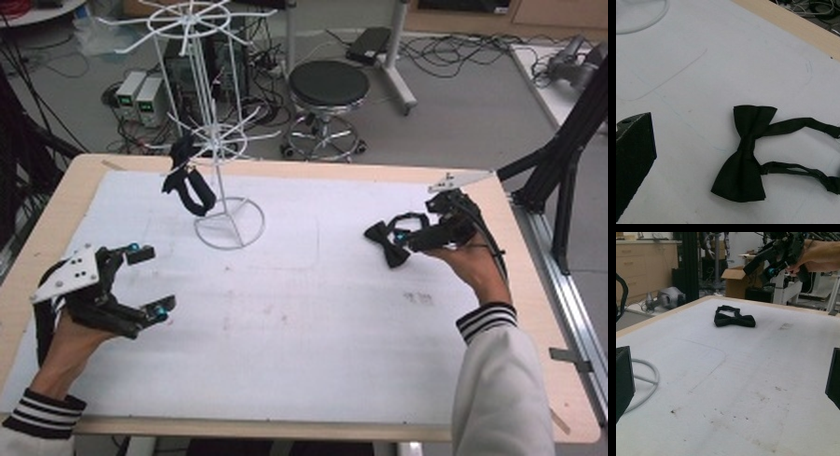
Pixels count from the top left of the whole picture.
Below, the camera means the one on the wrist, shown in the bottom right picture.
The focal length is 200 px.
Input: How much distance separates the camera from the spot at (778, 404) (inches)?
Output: Maybe 10.4 inches.
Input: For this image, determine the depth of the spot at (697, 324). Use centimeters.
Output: Roughly 50.3 centimeters.
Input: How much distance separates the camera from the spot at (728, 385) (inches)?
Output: Maybe 11.5 inches.
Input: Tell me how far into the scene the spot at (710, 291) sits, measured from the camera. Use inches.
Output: 136.9 inches from the camera.
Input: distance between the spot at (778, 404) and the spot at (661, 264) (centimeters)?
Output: About 327.2 centimeters apart.
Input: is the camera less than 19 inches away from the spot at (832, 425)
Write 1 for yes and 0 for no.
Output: 1
